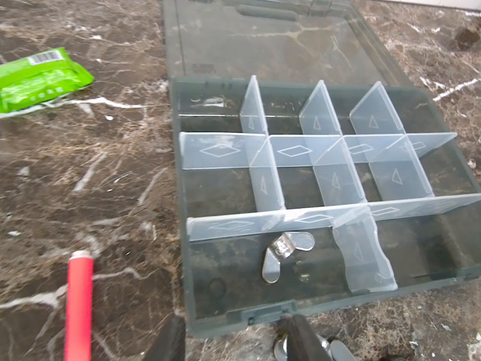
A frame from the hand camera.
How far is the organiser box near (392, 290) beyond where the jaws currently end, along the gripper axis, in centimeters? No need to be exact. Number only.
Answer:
8
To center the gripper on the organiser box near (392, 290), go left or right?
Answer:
right
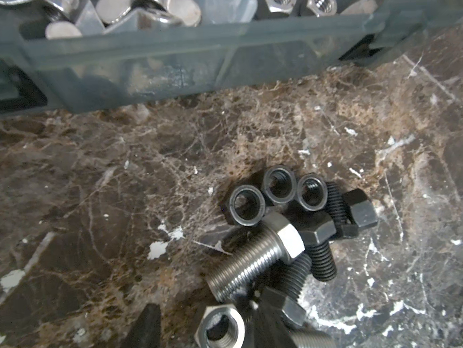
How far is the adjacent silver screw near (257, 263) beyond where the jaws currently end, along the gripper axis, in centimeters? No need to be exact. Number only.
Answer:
2
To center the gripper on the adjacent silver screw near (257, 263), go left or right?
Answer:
right
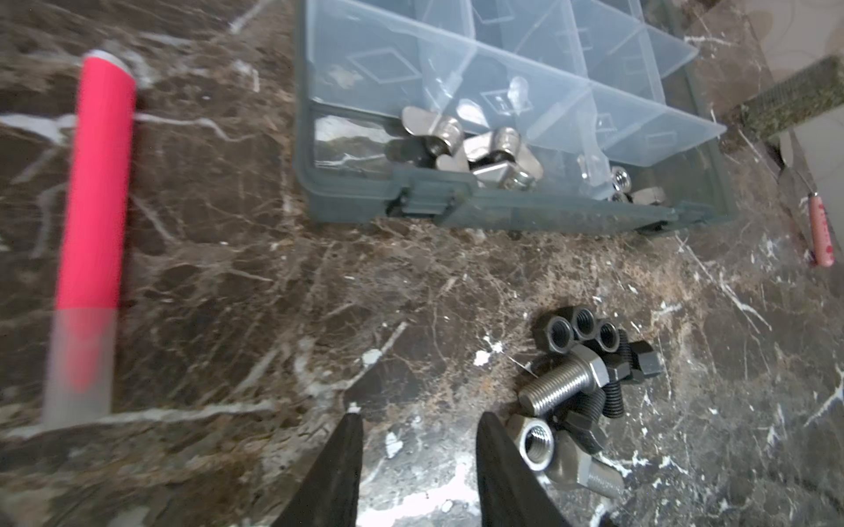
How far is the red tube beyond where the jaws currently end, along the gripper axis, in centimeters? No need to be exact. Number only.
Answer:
4
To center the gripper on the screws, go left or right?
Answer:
right
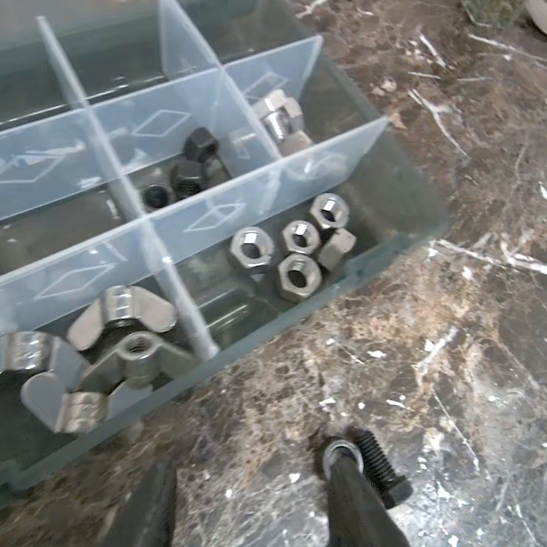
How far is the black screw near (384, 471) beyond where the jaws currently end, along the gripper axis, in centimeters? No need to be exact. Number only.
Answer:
6
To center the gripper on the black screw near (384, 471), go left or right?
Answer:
right
